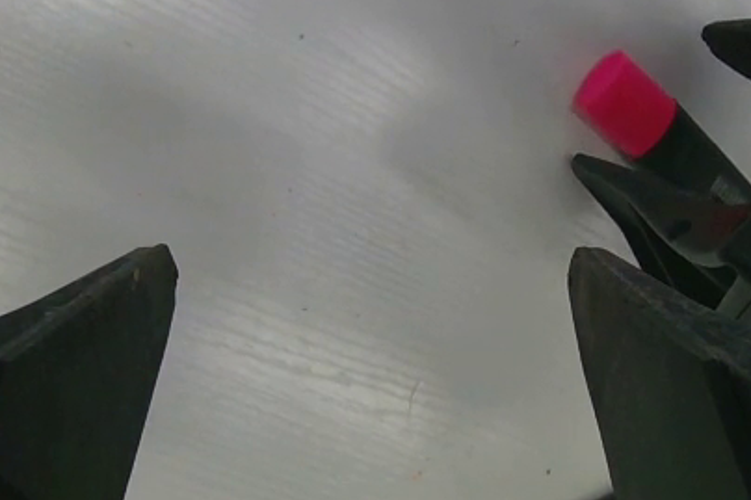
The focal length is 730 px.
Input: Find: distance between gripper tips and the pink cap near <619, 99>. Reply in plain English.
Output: The distance from the fingertips to the pink cap near <619, 99> is 146 millimeters.
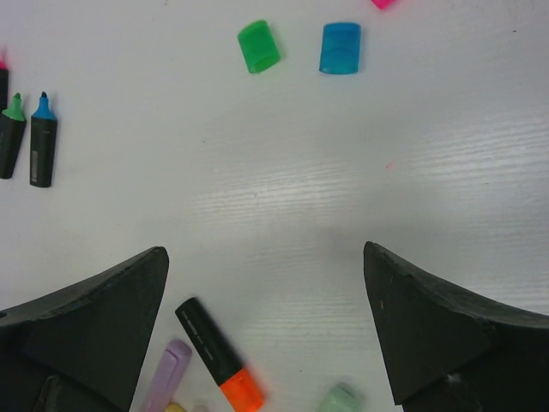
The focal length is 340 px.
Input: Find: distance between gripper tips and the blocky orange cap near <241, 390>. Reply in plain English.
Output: The distance from the fingertips to the blocky orange cap near <241, 390> is 173 millimeters.
